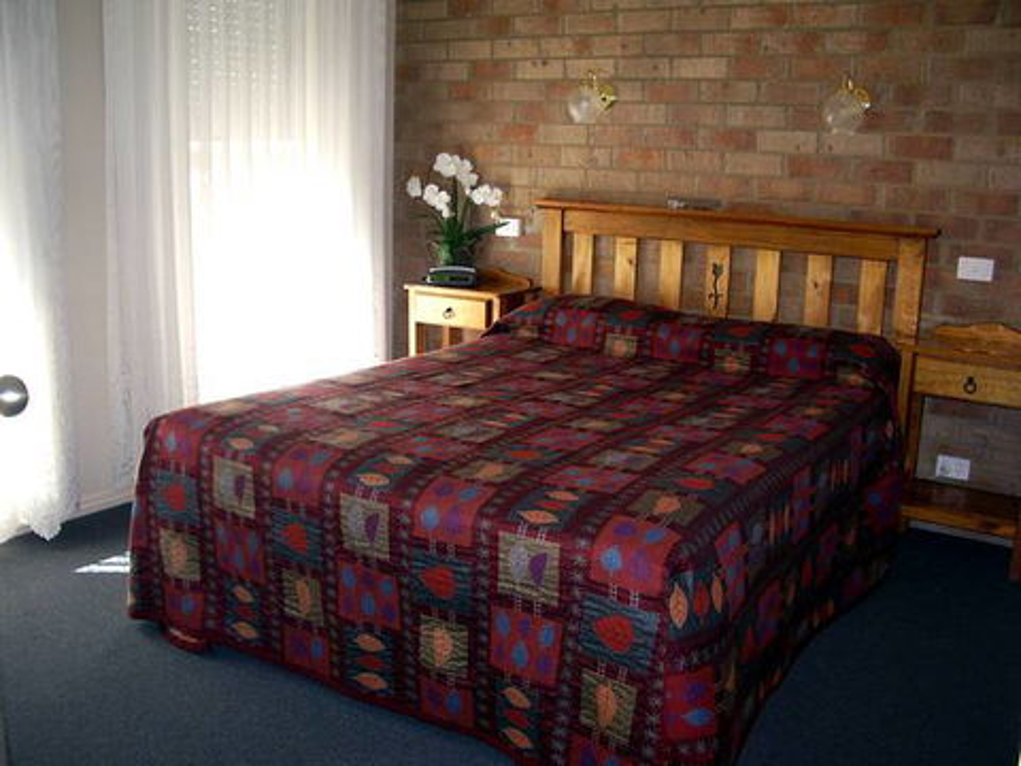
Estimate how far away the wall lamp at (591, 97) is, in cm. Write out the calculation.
Endpoints: (606, 82), (573, 122)
Real size ≈ 20.5 cm
Apparent size = √((606 - 573)² + (122 - 82)²) = 52 px
Focal length ≈ 1030 px
Depth = focal length × real size / apparent size = 1030 × 20.5 / 52 = 406.1 cm
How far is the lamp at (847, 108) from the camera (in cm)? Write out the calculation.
Endpoints: (865, 89), (830, 131)
Real size ≈ 18.9 cm
Apparent size = √((865 - 830)² + (131 - 89)²) = 55 px
Depth = focal length × real size / apparent size = 1030 × 18.9 / 55 = 353.9 cm
